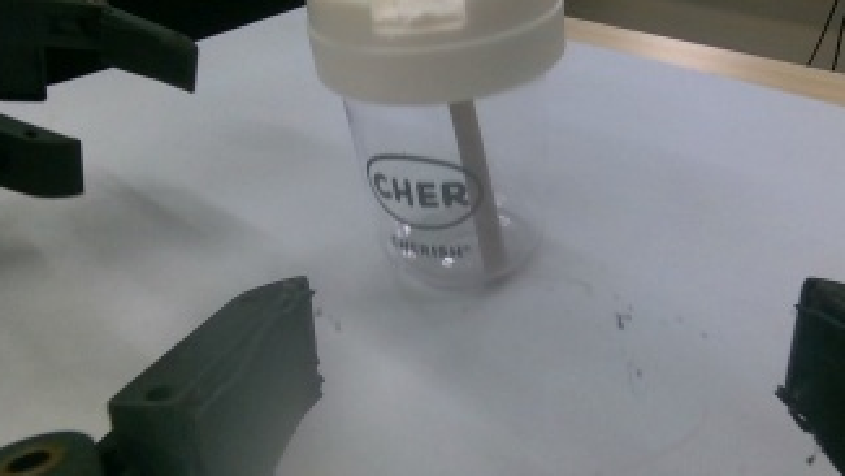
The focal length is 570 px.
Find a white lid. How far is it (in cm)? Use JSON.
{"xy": [435, 27], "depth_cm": 15.0}
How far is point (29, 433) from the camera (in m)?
0.187
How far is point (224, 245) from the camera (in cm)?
25.8
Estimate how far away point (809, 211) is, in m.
0.250
